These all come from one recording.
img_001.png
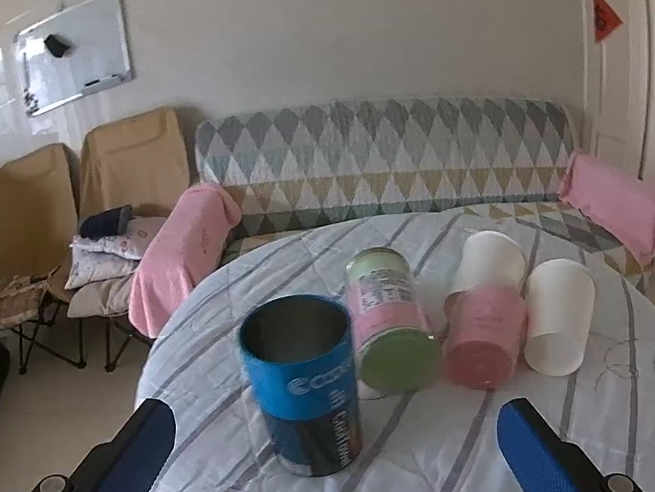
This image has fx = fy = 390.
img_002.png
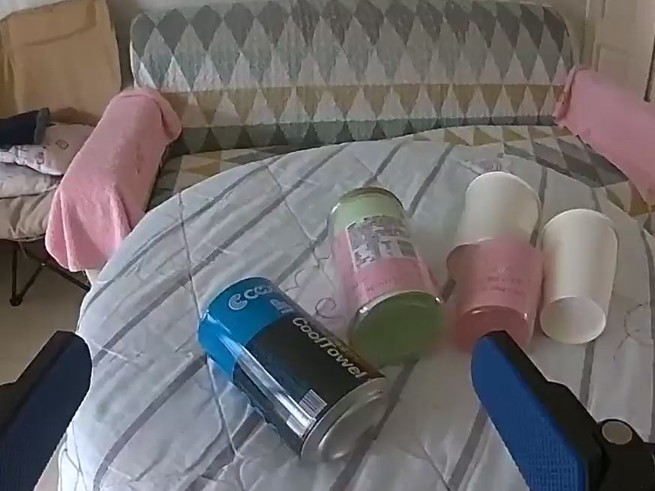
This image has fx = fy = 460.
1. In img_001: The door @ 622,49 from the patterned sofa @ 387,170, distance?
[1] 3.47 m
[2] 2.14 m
[2] 2.14 m
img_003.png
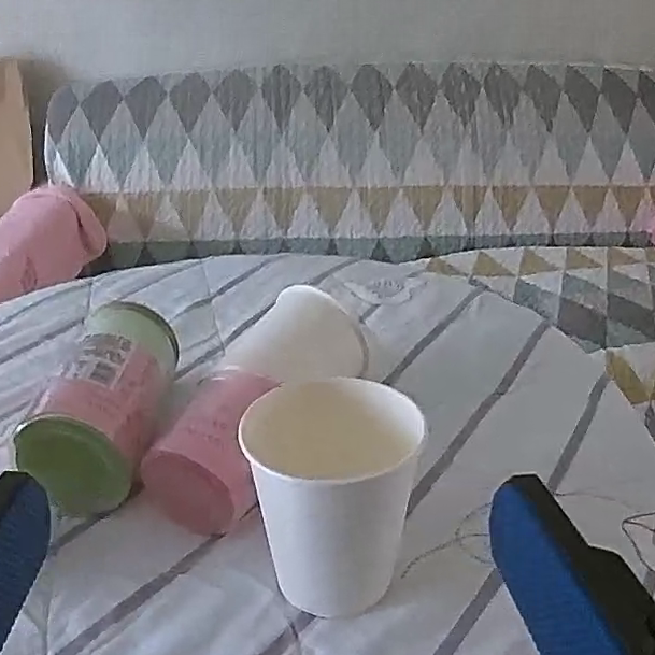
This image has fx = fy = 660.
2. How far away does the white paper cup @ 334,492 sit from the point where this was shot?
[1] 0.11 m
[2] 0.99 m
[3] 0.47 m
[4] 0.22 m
[4] 0.22 m
